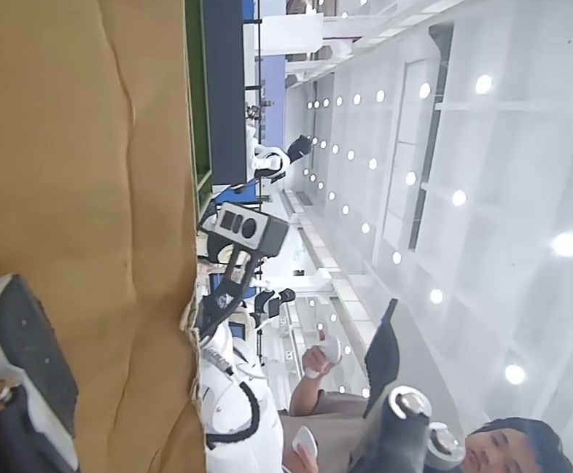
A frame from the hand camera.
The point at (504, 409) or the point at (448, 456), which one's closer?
the point at (448, 456)
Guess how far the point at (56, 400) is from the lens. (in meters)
0.08m
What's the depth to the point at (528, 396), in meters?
4.80m
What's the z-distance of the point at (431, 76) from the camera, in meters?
6.34m
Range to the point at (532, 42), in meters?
4.89m
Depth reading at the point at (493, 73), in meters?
5.37m
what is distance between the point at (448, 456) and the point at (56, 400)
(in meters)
0.10m
